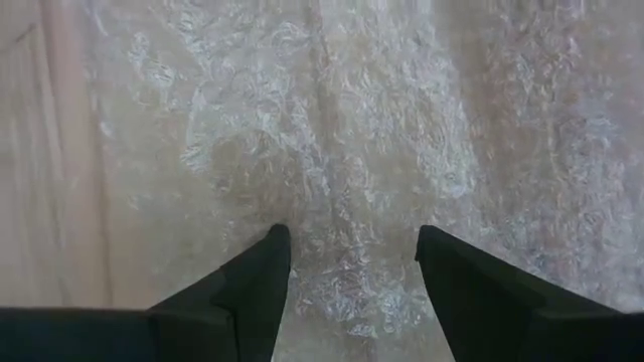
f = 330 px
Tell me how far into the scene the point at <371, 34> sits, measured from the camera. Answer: Roughly 121 millimeters
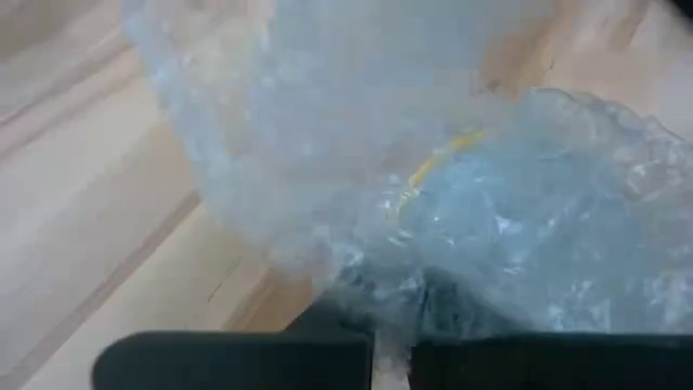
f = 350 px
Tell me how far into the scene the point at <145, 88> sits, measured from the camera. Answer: Roughly 186 millimeters
